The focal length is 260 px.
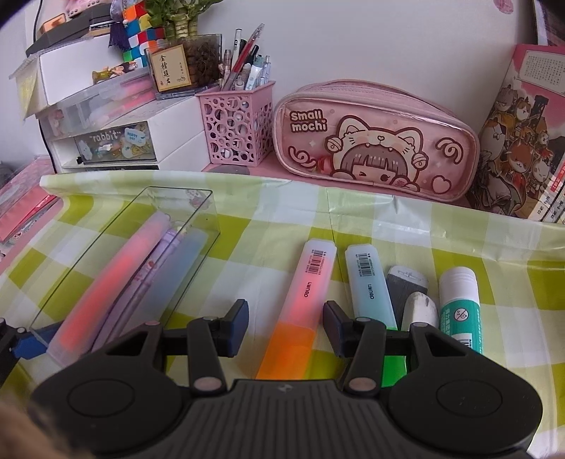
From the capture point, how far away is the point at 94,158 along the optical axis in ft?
0.84

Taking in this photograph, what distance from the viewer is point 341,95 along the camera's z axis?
214mm

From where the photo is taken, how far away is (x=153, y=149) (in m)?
0.23

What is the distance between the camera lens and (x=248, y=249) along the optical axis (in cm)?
21.4

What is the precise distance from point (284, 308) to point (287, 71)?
29.2cm

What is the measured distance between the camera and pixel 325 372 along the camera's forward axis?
130 mm

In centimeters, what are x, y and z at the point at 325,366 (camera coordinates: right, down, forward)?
(2.2, 6.6, 13.2)

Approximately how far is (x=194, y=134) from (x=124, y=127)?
9.0cm

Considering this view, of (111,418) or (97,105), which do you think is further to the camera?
(97,105)

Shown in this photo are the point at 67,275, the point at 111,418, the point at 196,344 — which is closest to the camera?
the point at 111,418

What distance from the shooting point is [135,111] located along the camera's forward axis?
0.832 feet

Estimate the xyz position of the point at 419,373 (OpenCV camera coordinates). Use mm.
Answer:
(35, 34, 57)

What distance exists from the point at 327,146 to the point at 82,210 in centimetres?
31.9

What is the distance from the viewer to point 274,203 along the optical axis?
0.25 meters

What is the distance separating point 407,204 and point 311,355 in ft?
0.55

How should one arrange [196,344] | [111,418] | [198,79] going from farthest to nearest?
[198,79]
[196,344]
[111,418]

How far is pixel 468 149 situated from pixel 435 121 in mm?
49

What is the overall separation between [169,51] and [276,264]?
27.7 centimetres

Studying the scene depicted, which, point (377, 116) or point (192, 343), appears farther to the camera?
point (377, 116)

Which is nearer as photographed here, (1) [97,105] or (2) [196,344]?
(2) [196,344]

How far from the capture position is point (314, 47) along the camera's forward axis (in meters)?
0.25

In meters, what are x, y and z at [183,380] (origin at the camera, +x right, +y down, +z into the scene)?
(-0.060, 0.079, 0.133)

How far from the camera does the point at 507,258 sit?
182 mm
